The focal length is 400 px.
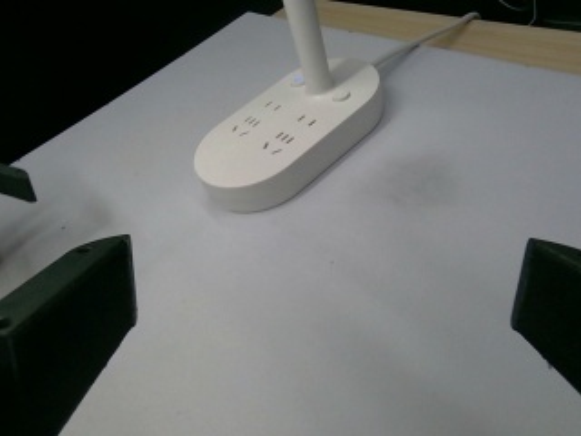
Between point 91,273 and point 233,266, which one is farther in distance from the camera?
point 233,266

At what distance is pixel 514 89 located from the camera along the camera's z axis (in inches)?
12.47

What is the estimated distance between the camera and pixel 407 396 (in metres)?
0.19

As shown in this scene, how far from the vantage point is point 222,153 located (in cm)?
31.8

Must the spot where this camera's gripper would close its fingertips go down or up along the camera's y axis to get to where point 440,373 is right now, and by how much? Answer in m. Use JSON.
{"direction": "down", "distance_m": 0.070}

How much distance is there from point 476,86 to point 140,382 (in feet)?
1.11

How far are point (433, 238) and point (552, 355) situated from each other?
170 millimetres

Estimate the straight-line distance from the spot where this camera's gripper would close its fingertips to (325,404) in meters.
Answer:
0.13

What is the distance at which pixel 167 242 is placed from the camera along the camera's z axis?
312 millimetres

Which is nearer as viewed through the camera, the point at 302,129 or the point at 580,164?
the point at 580,164

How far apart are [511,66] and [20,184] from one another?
40.3cm

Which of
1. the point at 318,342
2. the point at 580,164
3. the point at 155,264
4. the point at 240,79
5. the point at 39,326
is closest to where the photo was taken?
the point at 39,326

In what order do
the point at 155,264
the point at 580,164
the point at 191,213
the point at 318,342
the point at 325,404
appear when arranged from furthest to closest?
the point at 191,213 > the point at 155,264 > the point at 580,164 > the point at 318,342 > the point at 325,404

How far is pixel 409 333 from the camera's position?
0.702ft

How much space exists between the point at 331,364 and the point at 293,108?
0.686ft

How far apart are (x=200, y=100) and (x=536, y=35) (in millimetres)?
353

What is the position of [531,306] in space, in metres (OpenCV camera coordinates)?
(0.052, 0.019, 0.086)

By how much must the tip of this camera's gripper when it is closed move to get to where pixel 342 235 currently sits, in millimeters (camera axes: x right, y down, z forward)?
(28, 5, 157)

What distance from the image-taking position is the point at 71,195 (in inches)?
15.60

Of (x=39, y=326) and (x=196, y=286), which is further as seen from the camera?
(x=196, y=286)

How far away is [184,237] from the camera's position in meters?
0.31

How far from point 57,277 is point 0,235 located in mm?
396

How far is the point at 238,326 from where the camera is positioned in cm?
24.5

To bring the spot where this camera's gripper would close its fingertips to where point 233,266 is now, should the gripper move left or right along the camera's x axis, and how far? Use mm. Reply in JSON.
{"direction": "left", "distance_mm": 47}

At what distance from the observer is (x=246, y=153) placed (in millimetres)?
309

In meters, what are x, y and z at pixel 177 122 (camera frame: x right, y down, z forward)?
(-0.125, -0.105, 0.432)

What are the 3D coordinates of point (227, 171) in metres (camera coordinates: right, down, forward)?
(-0.048, -0.035, 0.301)
